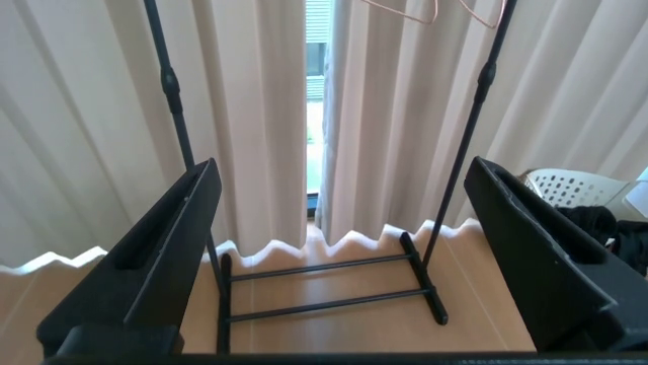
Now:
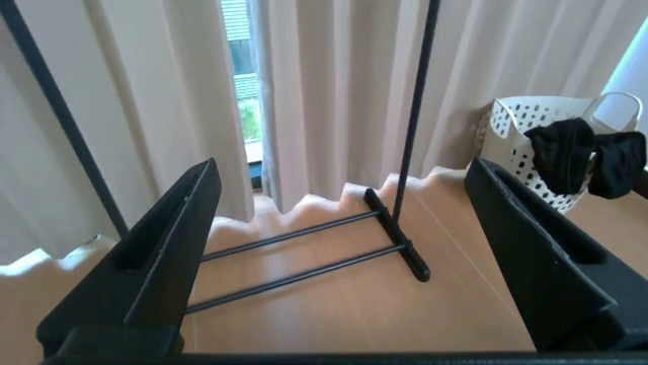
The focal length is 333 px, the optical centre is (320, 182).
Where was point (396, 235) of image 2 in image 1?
[423, 279]
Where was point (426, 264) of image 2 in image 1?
[446, 310]
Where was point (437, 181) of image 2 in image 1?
[468, 233]
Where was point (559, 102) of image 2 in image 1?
[594, 179]
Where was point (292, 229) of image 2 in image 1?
[335, 260]
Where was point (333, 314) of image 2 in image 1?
[361, 341]
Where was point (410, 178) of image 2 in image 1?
[444, 227]
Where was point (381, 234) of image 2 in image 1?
[410, 277]
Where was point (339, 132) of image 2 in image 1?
[386, 187]
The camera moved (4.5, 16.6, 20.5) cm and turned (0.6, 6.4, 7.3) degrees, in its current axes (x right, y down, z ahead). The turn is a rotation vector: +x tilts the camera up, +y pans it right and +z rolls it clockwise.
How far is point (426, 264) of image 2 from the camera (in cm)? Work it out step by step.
Same point in image 1: (446, 310)
Lens distortion: small
With the camera's turn undone = (446, 310) rotated by (-0.6, -6.4, -7.3) degrees = (420, 295)
Disparity in y = 295 - 264 = 31 px
Pixels from centre = 295 - 182 = 113 px
Depth = (focal length * move down - pixels from centre * move ahead) / disparity = (333 * 16.6 - 113 * 20.5) / 31 = (5527.8 - 2316.5) / 31 = 3211.3 / 31 = 103.6 cm
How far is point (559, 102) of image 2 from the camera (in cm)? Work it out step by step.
Same point in image 1: (594, 179)
Lens distortion: small
With the camera's turn undone = (594, 179) rotated by (-0.6, -6.4, -7.3) degrees = (535, 153)
Disparity in y = 153 - 102 = 51 px
Pixels from centre = 153 - 182 = -29 px
Depth = (focal length * move down - pixels from centre * move ahead) / disparity = (333 * 16.6 - (-29) * 20.5) / 51 = (5527.8 - (-594.5)) / 51 = 6122.3 / 51 = 120.0 cm
